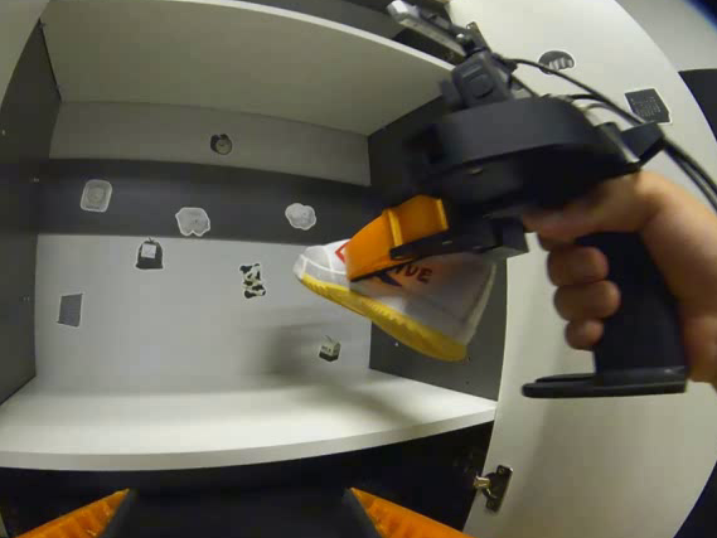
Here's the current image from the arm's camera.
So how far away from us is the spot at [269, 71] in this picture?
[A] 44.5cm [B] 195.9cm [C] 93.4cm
A
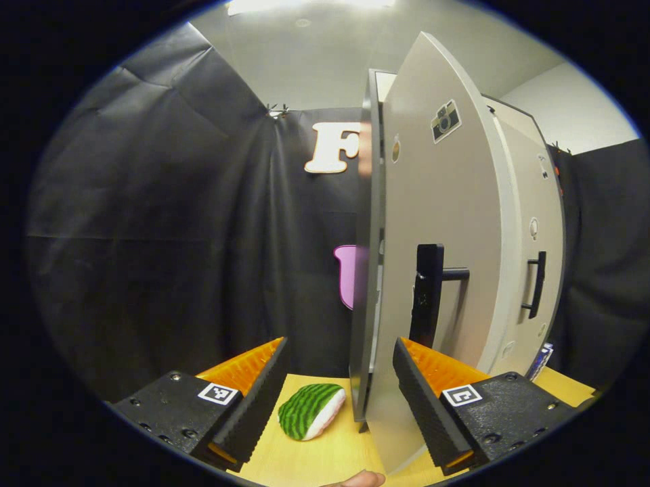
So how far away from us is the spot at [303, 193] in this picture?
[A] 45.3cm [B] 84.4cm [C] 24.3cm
B
